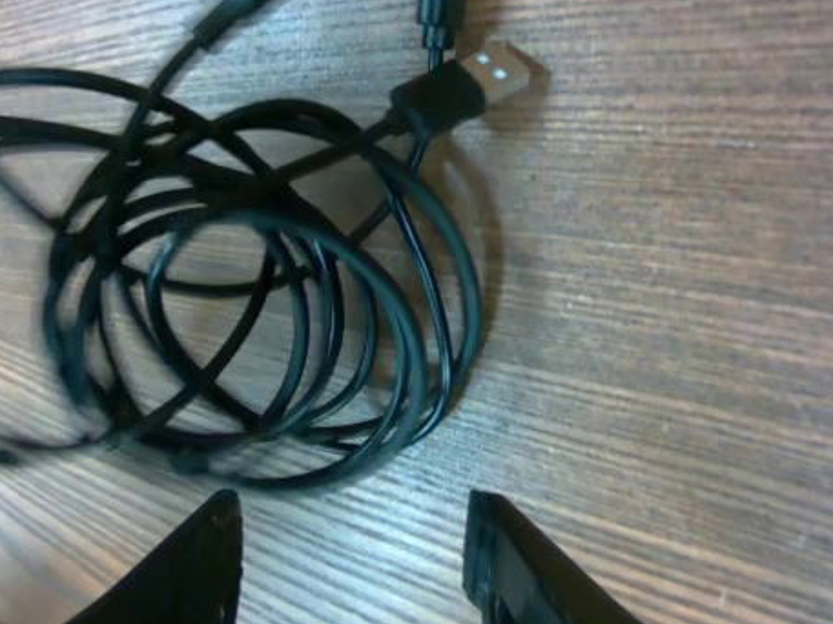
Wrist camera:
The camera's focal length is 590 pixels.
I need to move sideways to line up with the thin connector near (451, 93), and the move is 1.9 centimeters to the right.
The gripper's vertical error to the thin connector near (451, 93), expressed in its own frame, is 5.9 centimeters up.
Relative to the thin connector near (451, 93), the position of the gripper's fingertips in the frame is lower.
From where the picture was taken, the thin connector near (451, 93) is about 13.1 centimeters away.
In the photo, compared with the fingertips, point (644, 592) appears lower.
